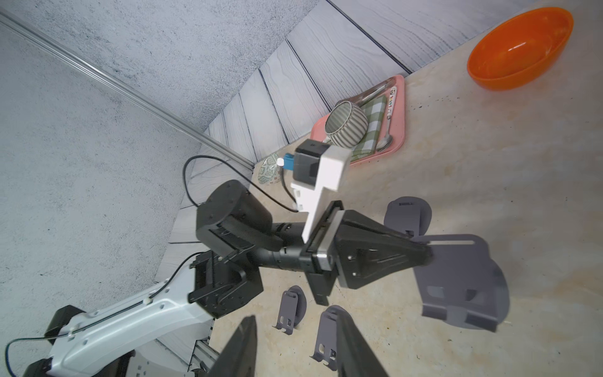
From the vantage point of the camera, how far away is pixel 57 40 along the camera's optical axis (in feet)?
2.000

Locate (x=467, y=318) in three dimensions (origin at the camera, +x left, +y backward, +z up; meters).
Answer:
(-0.148, -0.183, -0.095)

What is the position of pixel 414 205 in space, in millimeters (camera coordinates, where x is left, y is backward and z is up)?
(-210, -378, -10)

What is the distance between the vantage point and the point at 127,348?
0.907ft

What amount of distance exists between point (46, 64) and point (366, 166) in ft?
3.111

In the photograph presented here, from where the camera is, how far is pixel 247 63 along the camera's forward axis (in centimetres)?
60.0

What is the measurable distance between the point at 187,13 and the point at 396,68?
52.6cm

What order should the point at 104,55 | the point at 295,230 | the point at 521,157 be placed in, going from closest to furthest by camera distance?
the point at 295,230
the point at 521,157
the point at 104,55

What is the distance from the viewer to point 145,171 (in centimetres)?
74.3

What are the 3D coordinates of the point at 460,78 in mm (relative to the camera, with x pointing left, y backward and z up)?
(-317, -410, 221)

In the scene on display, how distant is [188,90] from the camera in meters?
0.705

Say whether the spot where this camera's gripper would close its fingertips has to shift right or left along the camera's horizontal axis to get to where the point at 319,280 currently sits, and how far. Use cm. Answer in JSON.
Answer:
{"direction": "right", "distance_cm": 2.1}

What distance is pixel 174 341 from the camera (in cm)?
71.9

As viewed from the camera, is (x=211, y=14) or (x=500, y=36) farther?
(x=211, y=14)

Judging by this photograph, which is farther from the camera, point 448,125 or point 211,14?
point 211,14

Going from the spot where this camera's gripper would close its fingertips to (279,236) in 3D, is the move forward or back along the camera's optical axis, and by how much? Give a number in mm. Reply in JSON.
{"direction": "forward", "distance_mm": 143}

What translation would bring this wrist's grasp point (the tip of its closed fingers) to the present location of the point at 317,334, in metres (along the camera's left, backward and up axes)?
(-0.041, -0.324, -0.196)

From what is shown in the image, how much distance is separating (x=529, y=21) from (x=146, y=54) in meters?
0.847

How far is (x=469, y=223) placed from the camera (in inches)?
12.62

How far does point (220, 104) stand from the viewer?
0.738 meters

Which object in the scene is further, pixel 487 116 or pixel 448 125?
pixel 448 125

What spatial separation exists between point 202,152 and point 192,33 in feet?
1.388

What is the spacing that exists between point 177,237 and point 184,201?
0.127 meters

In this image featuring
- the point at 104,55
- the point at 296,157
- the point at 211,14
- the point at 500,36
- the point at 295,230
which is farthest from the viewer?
the point at 104,55

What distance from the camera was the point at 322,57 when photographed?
0.554 meters

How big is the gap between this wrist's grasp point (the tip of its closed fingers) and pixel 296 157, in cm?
13.1

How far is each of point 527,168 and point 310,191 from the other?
0.326m
